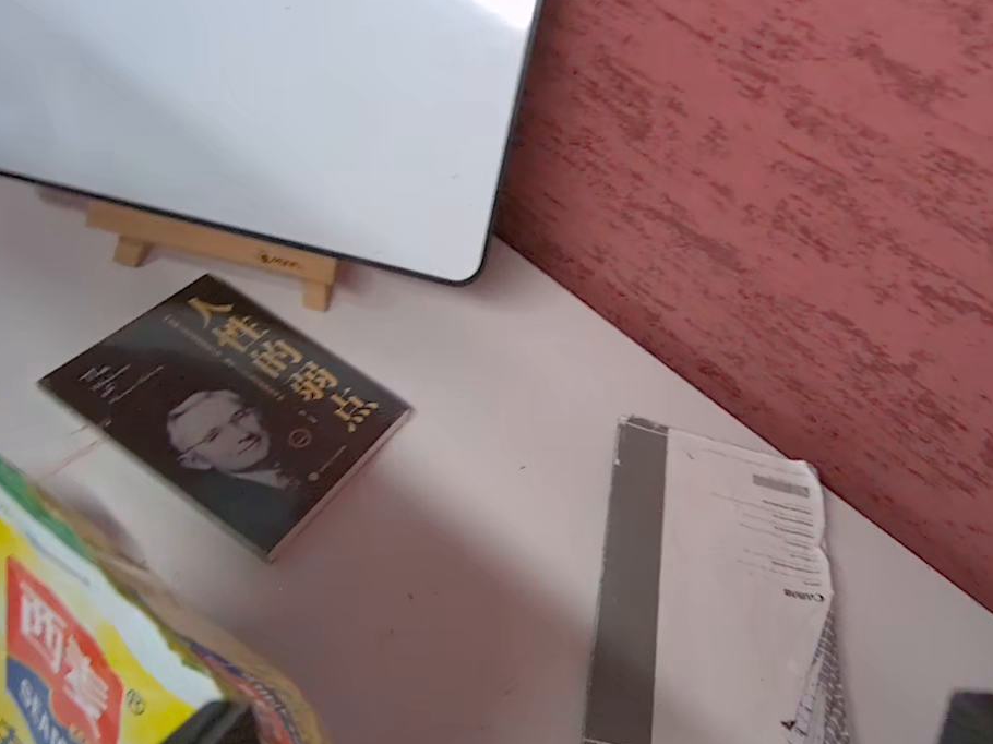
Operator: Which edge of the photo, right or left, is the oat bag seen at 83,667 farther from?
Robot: right
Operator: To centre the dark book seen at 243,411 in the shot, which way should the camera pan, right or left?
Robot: left
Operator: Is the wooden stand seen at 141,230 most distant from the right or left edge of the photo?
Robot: right
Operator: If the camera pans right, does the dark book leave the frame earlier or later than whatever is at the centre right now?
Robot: earlier
